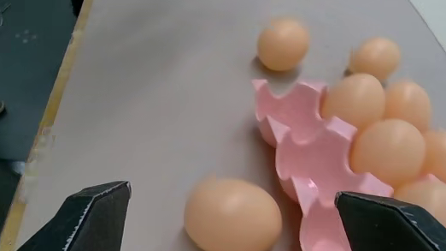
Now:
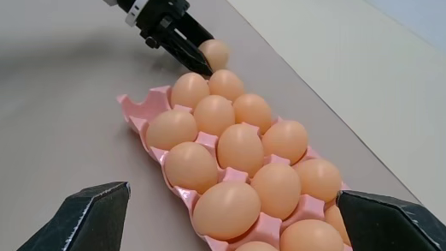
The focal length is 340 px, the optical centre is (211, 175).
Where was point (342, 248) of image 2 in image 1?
out of view
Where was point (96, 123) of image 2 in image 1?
[211, 107]
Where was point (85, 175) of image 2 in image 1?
[182, 180]
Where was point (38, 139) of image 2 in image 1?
[134, 108]
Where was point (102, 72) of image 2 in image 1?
[233, 39]
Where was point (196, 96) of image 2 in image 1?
[366, 109]
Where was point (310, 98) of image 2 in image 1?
out of view
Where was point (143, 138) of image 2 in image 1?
[279, 152]
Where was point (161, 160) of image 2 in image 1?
[304, 202]
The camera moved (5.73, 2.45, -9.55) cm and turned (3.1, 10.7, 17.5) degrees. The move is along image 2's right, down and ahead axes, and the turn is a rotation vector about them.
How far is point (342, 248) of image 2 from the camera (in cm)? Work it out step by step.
Same point in image 1: out of view, so can't triangulate
Depth by eye: about 23.7 cm
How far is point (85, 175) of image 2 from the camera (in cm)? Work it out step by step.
Same point in image 1: (182, 180)
Lens distortion: small
Without the rotation = (182, 180) rotated by (-3.1, -10.7, -17.5) degrees = (123, 217)
Parallax in y = 217 - 175 = 42 px
Pixels from centre = 217 - 175 = 42 px
Depth = (focal length * move down - pixels from centre * move ahead) / parallax = (340 * 2.45 - 42 * (-9.55)) / 42 = (833 - (-401.1)) / 42 = 1234.1 / 42 = 29.4 cm
